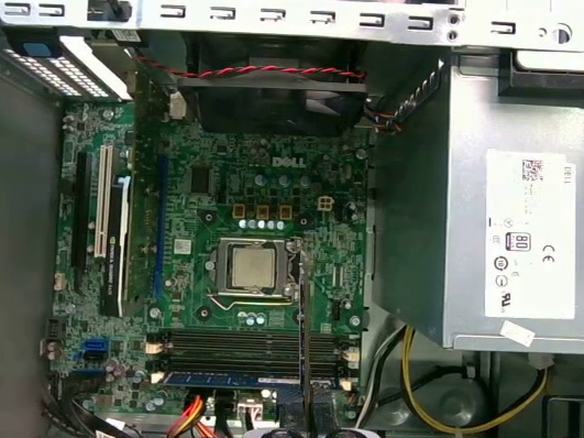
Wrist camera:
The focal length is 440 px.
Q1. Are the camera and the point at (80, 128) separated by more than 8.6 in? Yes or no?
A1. Yes.

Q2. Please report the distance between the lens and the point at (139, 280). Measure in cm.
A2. Around 28.8 cm.

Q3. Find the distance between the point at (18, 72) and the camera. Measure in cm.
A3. Around 27.7 cm.

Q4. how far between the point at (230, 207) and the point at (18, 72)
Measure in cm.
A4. Around 17.0 cm.

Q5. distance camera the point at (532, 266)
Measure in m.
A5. Around 0.208 m.

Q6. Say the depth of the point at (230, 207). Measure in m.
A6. Around 0.344 m.

